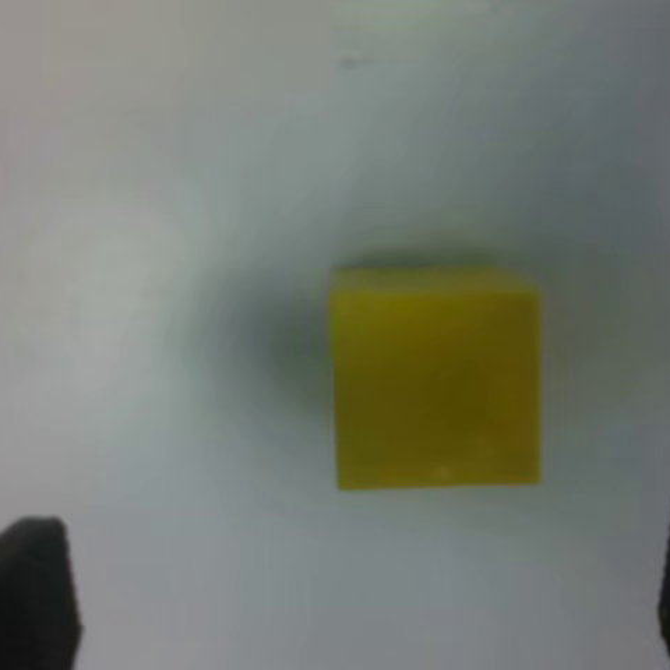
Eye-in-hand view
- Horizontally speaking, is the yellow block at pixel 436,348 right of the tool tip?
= yes
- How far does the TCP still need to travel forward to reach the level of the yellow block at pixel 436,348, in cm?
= 4
